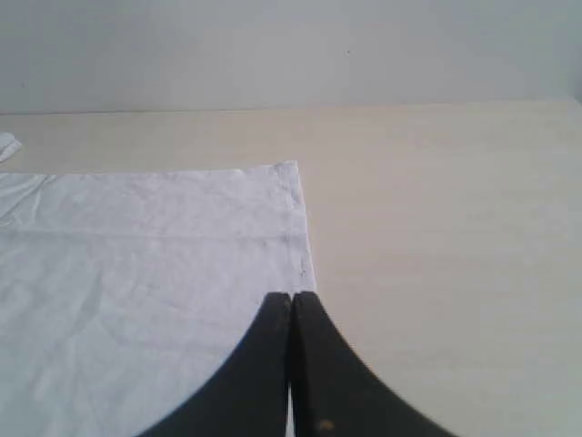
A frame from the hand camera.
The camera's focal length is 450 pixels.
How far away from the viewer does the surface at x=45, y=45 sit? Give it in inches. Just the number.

21.9

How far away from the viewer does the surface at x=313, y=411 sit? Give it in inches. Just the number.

2.7

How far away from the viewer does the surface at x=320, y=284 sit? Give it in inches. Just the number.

14.0

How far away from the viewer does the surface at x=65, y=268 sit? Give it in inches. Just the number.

14.8

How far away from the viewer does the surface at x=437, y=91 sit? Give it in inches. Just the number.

24.1

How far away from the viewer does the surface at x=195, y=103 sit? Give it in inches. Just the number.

24.1

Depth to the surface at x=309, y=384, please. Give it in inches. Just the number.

3.0

